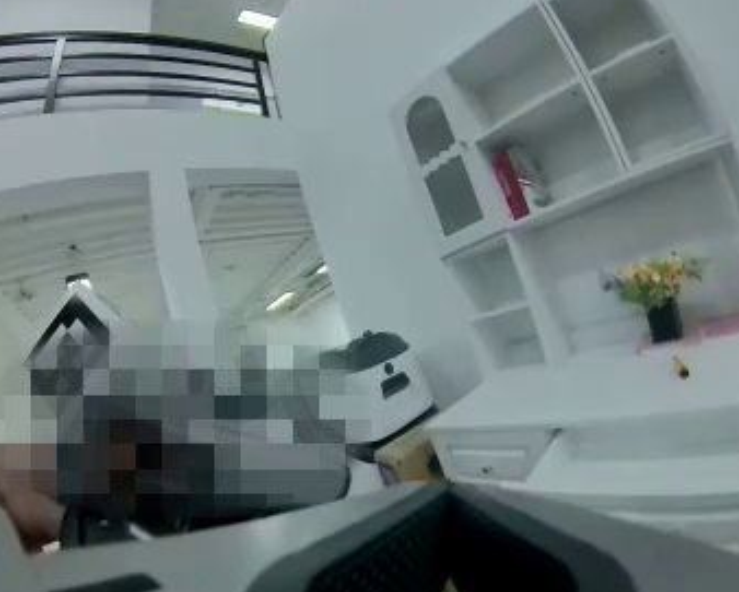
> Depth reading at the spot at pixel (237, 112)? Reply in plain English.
Depth: 98.4 in.
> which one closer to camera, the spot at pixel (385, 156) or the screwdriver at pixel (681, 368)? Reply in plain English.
It's the screwdriver at pixel (681, 368).
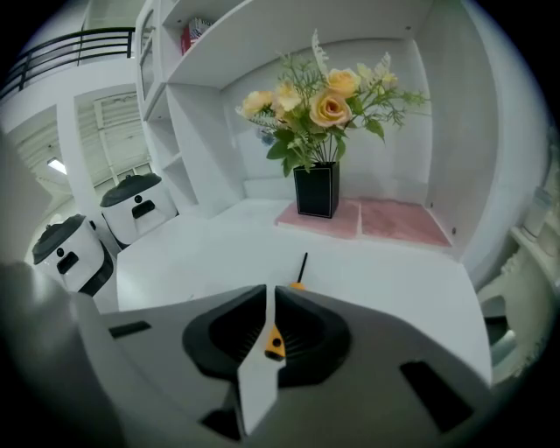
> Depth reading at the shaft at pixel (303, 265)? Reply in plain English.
Depth: 8.3 in.
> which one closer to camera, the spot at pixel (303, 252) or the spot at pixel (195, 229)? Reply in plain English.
It's the spot at pixel (303, 252).
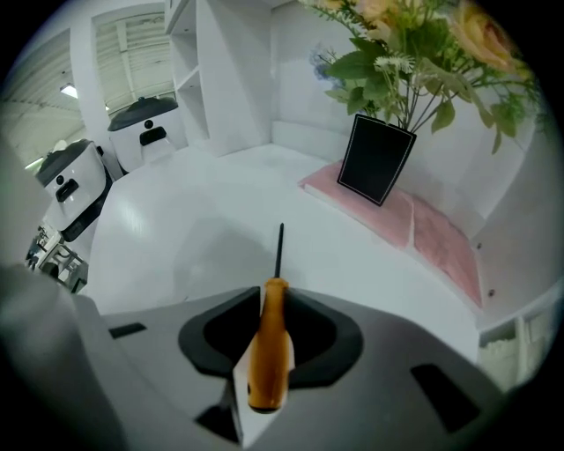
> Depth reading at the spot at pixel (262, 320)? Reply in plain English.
Depth: 3.7 in.
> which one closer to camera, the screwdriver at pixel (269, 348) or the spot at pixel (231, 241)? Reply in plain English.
It's the screwdriver at pixel (269, 348).
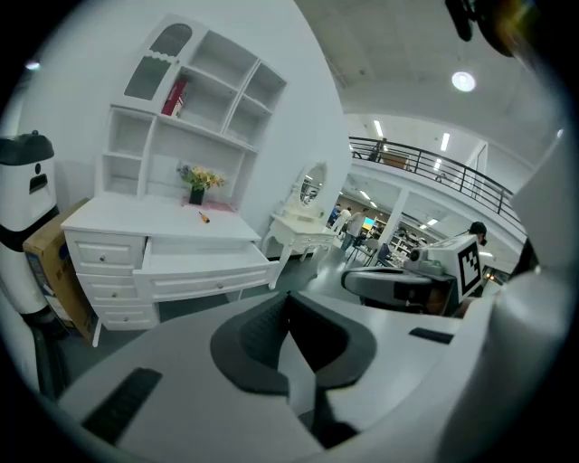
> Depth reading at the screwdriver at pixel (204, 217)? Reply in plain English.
Depth: 29.4 in.
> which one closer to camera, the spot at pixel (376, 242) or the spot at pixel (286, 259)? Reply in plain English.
It's the spot at pixel (286, 259).
